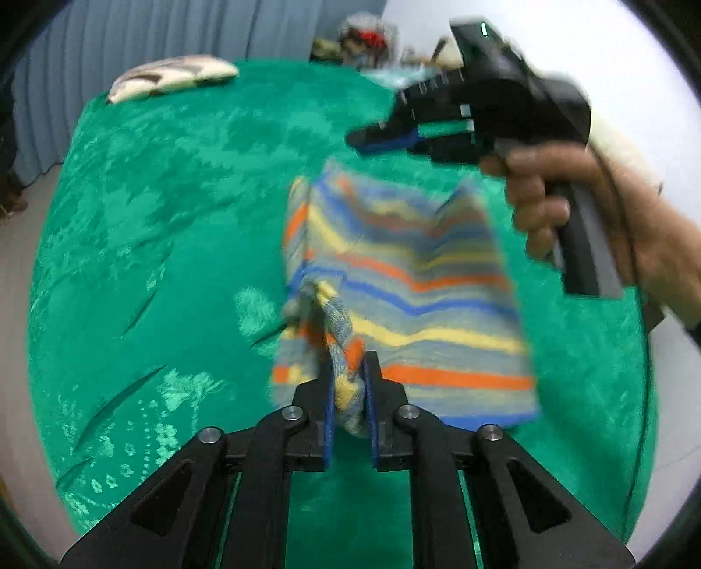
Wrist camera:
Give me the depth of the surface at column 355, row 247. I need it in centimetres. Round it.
22 cm.
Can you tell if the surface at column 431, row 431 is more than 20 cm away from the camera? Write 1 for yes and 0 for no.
0
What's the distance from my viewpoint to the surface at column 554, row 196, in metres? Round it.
0.14 m.
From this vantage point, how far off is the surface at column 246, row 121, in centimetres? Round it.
38 cm.
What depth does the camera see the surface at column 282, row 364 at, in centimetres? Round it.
16 cm.
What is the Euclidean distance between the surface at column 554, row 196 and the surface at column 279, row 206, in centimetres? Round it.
24 cm.
